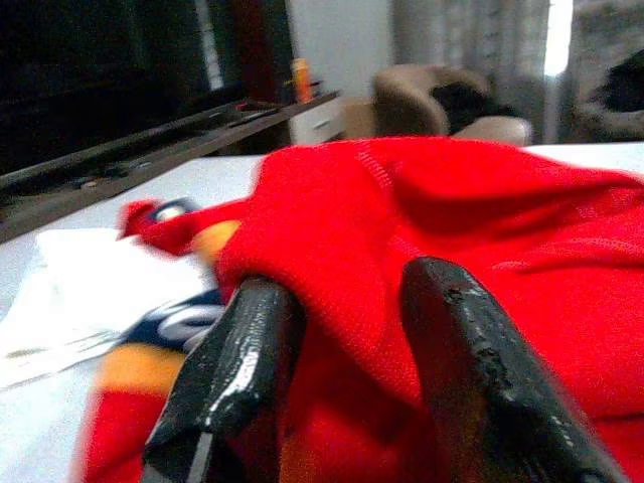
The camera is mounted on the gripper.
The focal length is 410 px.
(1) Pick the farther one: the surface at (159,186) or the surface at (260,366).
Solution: surface at (159,186)
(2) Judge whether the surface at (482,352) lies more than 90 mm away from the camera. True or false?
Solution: false
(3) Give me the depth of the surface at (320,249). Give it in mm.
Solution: 89
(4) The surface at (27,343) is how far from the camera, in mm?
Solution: 344
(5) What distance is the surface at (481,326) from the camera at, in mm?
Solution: 67
